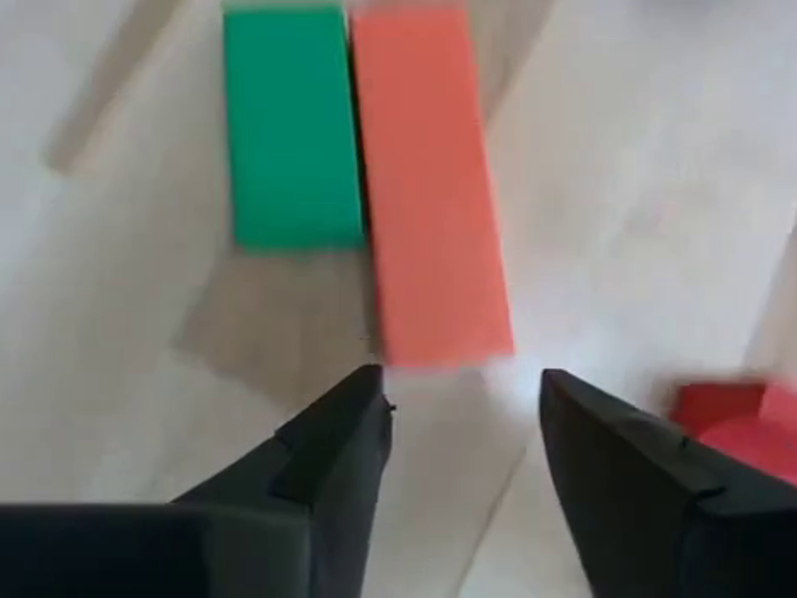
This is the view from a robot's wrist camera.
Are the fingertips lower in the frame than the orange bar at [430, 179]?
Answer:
Yes.
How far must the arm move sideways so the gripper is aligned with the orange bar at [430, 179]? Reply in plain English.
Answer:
Maybe 0.7 cm left.
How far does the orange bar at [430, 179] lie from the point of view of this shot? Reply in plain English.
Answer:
About 12.9 cm.
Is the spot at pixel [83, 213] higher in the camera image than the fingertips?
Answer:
Yes.
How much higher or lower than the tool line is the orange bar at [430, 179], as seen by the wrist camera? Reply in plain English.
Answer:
Approximately 3.6 cm up.
